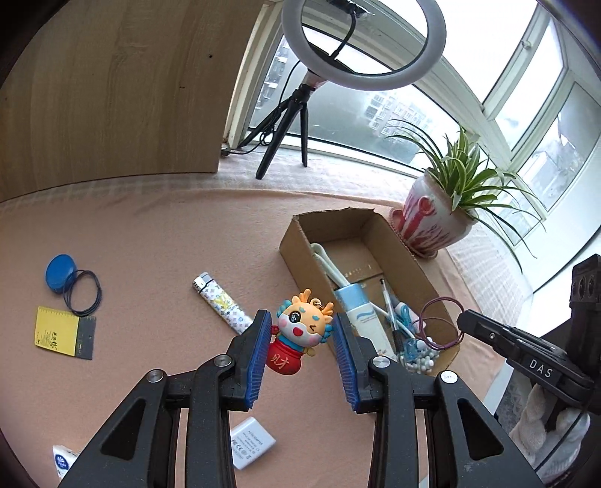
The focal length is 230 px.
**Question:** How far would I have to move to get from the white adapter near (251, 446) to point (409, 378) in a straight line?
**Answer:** 168 millimeters.

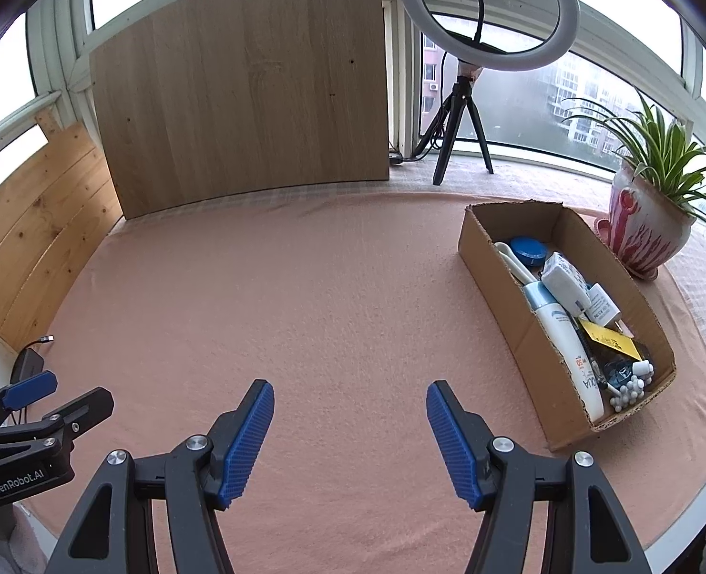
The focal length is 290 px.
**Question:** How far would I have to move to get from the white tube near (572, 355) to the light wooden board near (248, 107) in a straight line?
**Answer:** 532 millimeters.

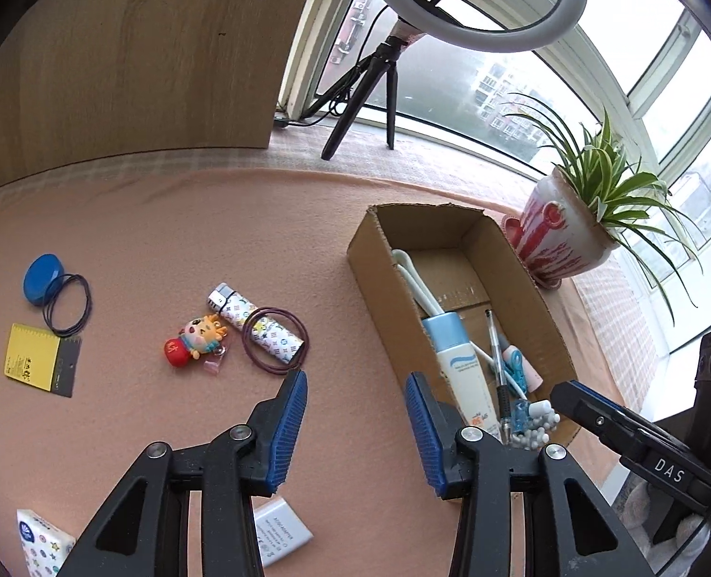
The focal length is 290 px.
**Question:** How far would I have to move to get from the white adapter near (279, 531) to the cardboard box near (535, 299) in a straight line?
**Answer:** 316 millimeters.

